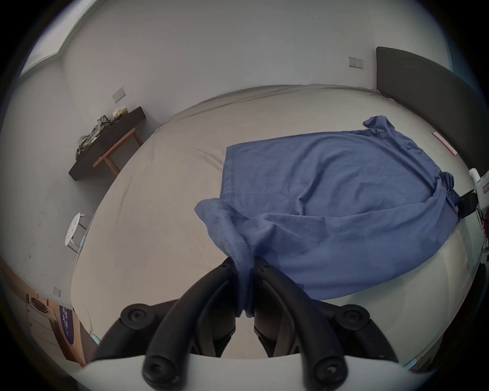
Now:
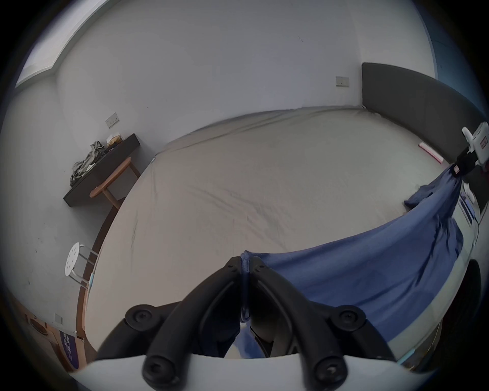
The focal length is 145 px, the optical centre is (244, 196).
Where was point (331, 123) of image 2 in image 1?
[340, 98]
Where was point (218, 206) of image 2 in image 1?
[208, 160]
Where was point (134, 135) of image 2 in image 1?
[140, 108]
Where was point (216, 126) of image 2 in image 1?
[222, 97]
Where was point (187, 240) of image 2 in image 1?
[171, 193]
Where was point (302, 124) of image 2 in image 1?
[309, 96]
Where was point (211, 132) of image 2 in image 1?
[216, 103]
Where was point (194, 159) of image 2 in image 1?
[194, 125]
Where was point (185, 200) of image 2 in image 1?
[177, 159]
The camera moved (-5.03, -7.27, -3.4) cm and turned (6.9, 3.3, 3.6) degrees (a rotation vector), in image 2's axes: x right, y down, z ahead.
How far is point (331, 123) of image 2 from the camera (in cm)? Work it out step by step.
Match in image 1: (340, 98)
Lens distortion: too large to triangulate
Depth ≈ 69.9 cm
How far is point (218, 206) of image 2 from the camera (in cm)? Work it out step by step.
Match in image 1: (208, 160)
Lens distortion: small
Without the rotation = (208, 160) rotated by (-6.9, -3.3, -3.6) degrees = (198, 180)
Disparity in y = 180 − 206 = -26 px
Pixels from centre = 180 − 196 = -16 px
Depth = (focal length × move down − pixels from centre × move ahead) / disparity = (145 × (-7.27) − (-16) × (-3.4)) / (-26) = (-1054.15 − 54.4) / (-26) = -1108.55 / (-26) = 42.6 cm
